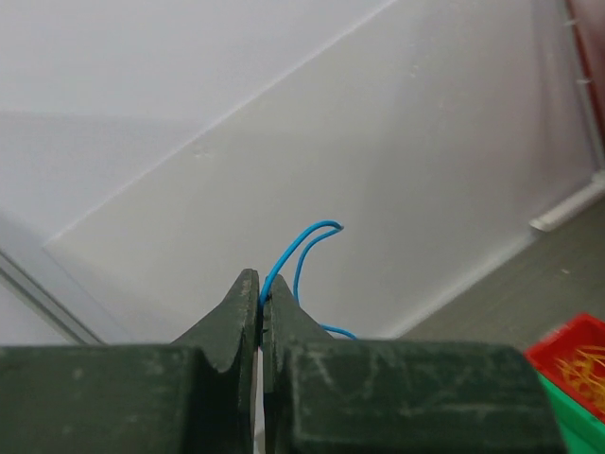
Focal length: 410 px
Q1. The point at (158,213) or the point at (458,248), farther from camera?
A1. the point at (458,248)

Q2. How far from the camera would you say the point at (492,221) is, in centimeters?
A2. 89.8 cm

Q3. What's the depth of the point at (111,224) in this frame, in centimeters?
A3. 66.5 cm

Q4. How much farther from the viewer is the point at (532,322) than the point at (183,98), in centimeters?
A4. 13.7 cm

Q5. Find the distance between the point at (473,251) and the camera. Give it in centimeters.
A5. 90.9 cm

